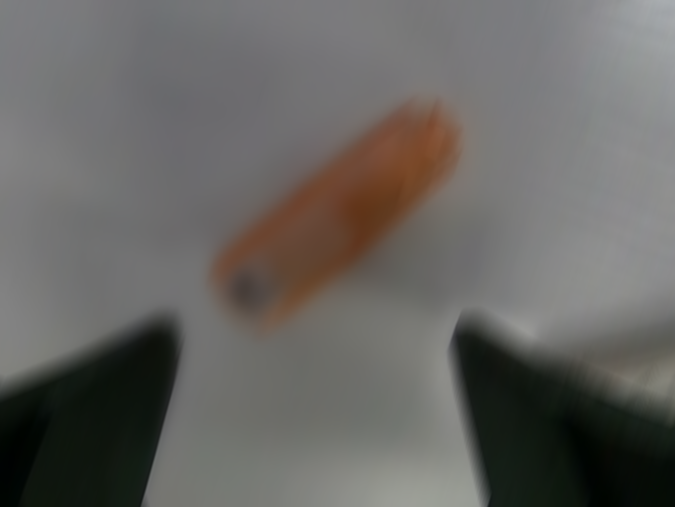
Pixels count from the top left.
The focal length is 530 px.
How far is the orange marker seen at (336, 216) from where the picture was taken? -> 14.9 cm
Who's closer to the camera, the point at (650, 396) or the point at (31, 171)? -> The point at (650, 396)
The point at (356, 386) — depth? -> 17.8 cm
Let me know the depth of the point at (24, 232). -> 18.8 cm
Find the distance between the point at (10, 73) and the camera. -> 17.0 cm
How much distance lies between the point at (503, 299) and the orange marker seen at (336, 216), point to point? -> 5.7 cm
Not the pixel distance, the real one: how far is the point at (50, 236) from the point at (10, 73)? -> 5.5 cm
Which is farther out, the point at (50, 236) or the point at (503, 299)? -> The point at (50, 236)
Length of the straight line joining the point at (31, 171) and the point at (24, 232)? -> 2.4 cm
